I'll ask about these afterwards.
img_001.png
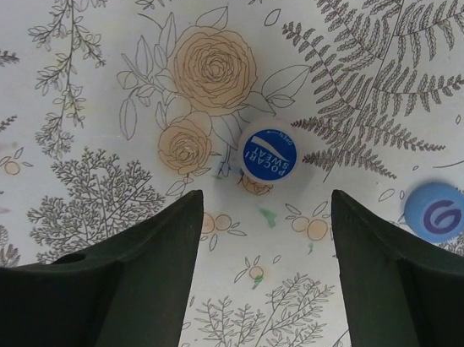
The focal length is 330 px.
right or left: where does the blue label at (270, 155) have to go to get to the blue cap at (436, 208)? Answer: right
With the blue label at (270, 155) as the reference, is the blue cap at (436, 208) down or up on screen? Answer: down
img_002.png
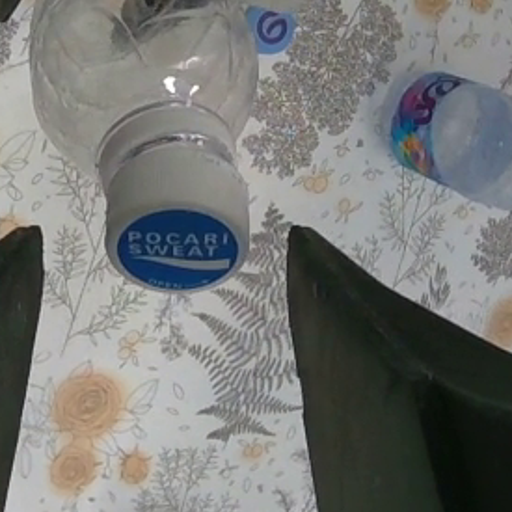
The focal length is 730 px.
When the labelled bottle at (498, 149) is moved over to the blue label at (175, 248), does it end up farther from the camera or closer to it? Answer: closer
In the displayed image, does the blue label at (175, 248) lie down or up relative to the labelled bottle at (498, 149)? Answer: down
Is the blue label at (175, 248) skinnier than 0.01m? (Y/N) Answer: N
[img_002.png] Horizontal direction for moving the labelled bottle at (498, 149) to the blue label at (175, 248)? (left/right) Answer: left
